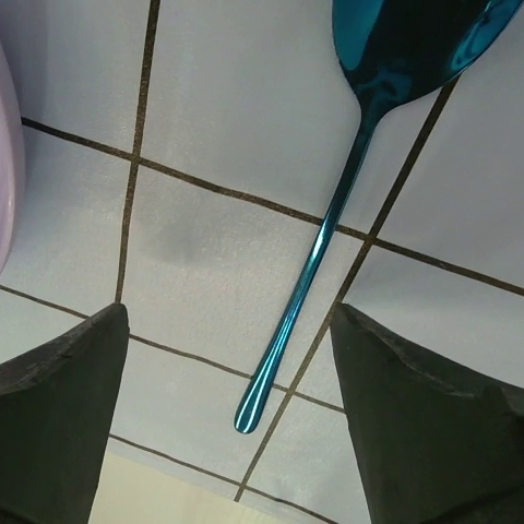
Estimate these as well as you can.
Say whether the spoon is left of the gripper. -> nope
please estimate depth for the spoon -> roughly 0.107 m
